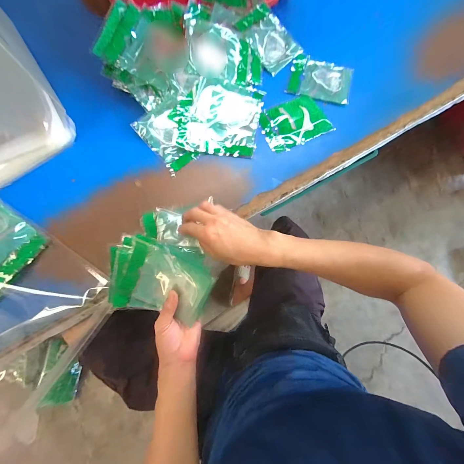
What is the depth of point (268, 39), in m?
0.485
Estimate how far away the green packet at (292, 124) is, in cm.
46.1
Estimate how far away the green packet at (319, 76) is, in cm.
49.2
